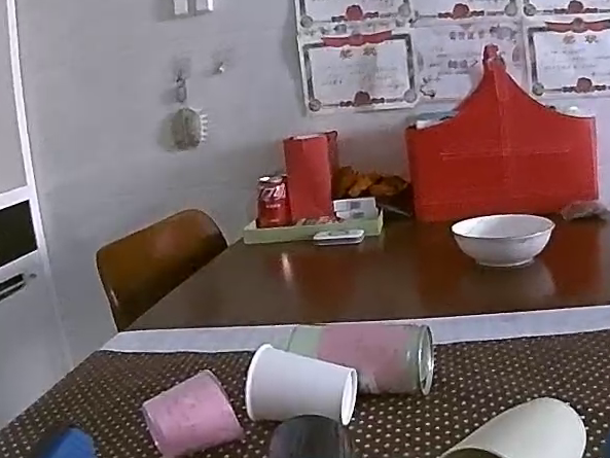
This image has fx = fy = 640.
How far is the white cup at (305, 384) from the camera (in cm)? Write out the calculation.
Real span ≈ 10.3 cm
Opposite edges: (243, 381), (357, 387)
Apparent span = √((357 - 243)² + (387 - 381)²) = 114 px
Distance from the camera = focal length · real span / apparent span = 640 · 10.3 / 114 = 57.8 cm
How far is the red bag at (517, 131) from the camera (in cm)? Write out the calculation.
Real span ≈ 42.0 cm
Opposite edges: (405, 140), (595, 125)
Apparent span = √((595 - 405)² + (140 - 125)²) = 191 px
Distance from the camera = focal length · real span / apparent span = 640 · 42.0 / 191 = 140.7 cm
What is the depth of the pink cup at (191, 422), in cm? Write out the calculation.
Real span ≈ 6.2 cm
Opposite edges: (174, 386), (205, 449)
Apparent span = √((205 - 174)² + (449 - 386)²) = 70 px
Distance from the camera = focal length · real span / apparent span = 640 · 6.2 / 70 = 56.7 cm
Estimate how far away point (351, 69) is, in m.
1.532
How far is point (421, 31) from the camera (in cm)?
148.9
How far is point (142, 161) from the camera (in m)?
1.654
